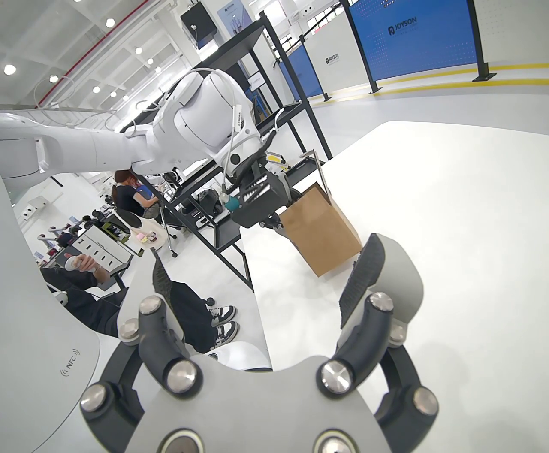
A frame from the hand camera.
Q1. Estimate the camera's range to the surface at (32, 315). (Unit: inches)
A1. 10.3 in

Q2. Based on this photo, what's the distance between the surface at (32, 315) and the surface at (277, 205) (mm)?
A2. 354 mm

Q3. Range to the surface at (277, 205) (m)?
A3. 0.225 m

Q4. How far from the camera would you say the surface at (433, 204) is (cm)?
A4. 33.5 cm

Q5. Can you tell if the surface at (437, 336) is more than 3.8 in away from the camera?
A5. yes

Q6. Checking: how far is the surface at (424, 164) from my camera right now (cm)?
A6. 41.2 cm

